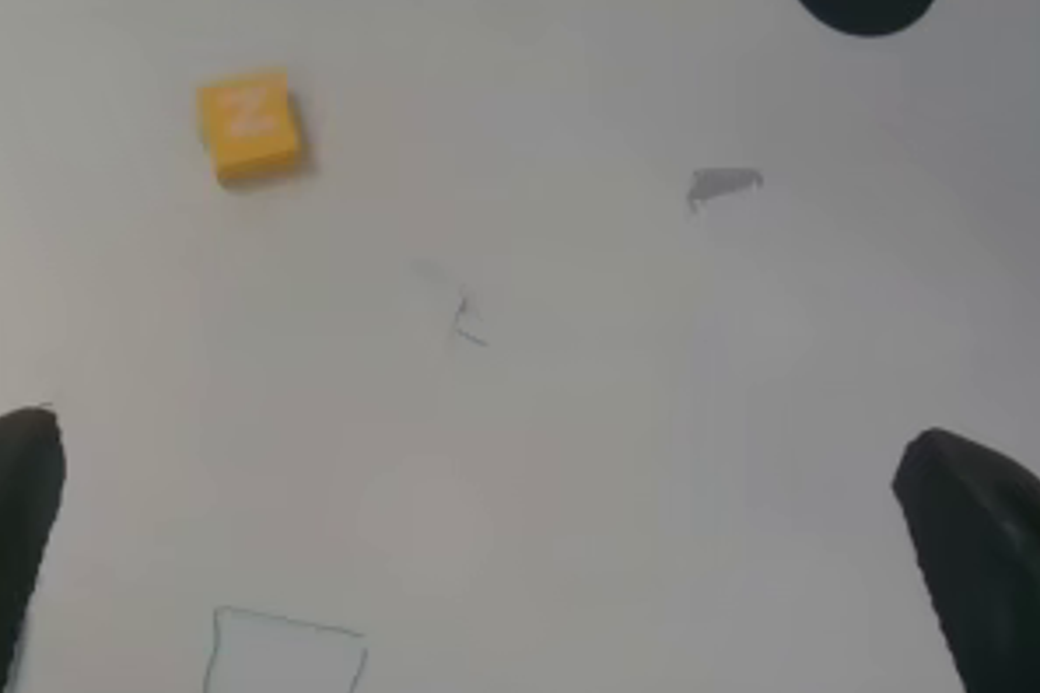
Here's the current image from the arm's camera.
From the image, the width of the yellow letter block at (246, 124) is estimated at 3.0 centimeters.
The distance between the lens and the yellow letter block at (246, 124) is 37.7 centimeters.
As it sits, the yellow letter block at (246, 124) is 1.7 centimeters tall.
